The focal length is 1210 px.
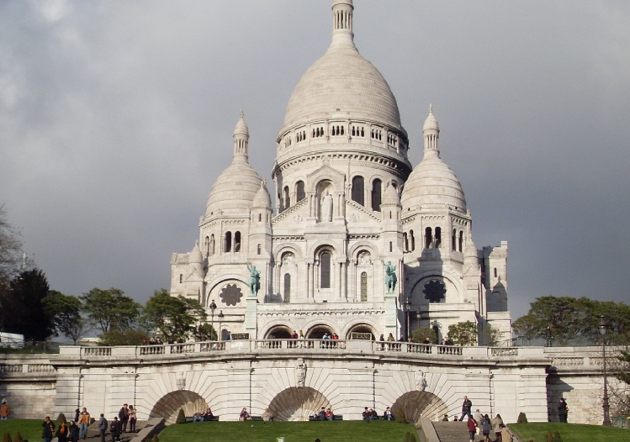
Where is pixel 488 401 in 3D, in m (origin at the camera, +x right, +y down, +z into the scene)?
(7.29, 7.60, 50.85)

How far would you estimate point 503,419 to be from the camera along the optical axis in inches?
1982

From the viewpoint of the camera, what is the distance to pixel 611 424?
4834 cm

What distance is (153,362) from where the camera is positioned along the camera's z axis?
51.6 metres

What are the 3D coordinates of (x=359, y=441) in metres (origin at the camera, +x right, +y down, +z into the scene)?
(1.51, 7.45, 40.88)

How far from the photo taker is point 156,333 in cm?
7716

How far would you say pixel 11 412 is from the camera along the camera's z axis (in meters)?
54.5

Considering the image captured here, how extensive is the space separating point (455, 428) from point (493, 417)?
752 cm

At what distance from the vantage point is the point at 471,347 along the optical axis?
5196cm

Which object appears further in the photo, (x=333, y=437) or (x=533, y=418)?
(x=533, y=418)

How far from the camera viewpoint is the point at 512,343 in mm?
74274

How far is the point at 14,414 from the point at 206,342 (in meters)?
10.2

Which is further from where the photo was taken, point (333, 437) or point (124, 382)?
point (124, 382)

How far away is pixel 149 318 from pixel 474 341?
21365 millimetres

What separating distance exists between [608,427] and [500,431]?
27.6 feet

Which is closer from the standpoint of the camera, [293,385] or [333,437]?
[333,437]

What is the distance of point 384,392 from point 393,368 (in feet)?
3.72

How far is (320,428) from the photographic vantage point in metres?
43.6

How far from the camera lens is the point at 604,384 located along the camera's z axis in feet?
162

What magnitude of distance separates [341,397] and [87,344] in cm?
1914

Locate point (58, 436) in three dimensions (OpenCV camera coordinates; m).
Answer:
(-8.36, 7.03, 39.70)
